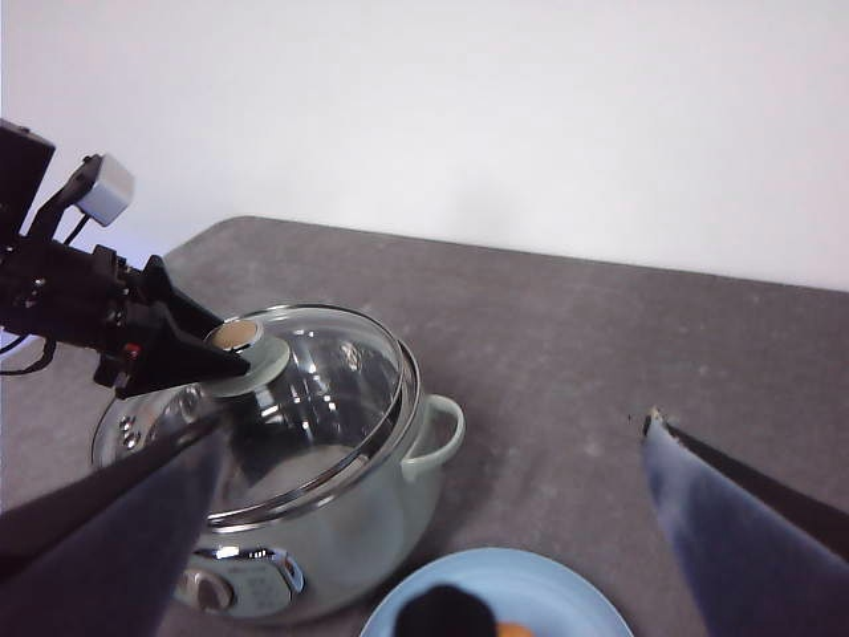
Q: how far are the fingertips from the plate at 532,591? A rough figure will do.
38 centimetres

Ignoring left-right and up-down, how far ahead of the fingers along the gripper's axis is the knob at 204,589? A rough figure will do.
19 centimetres

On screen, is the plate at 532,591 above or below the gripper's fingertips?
below

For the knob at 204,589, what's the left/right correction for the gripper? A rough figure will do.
left 15 centimetres

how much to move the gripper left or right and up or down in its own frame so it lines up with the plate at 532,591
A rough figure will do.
right 7 centimetres, down 29 centimetres

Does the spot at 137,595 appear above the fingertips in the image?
no

